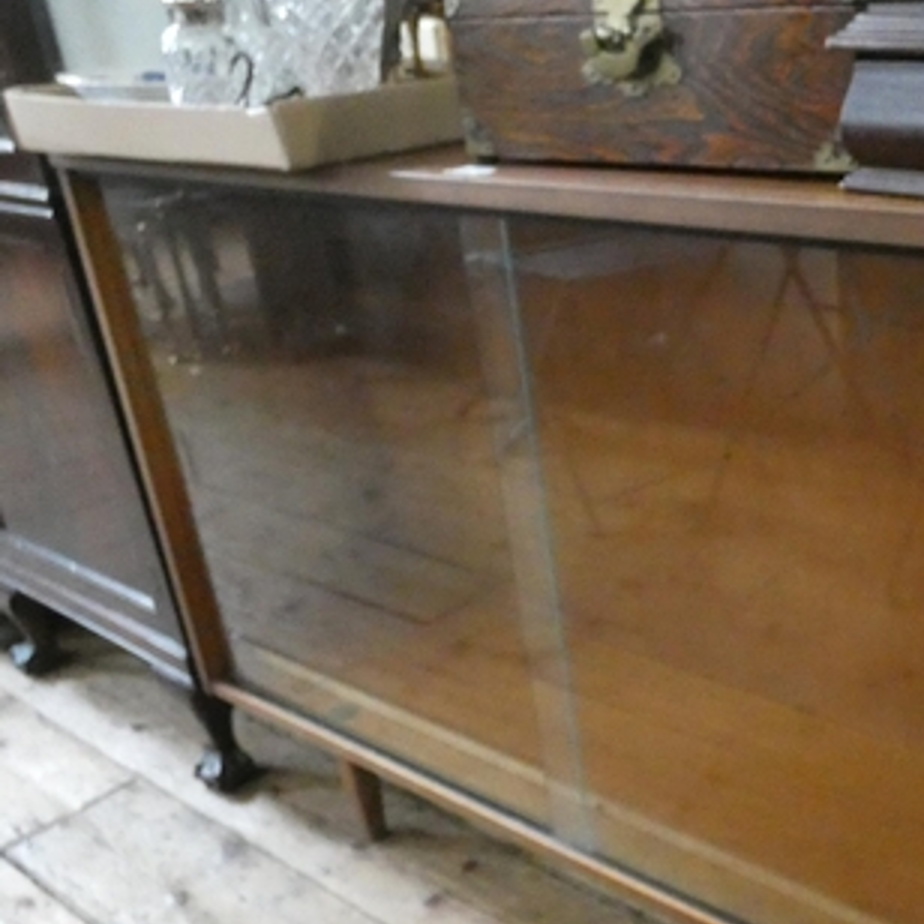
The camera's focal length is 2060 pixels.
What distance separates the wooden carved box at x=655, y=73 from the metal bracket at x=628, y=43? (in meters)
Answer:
0.03
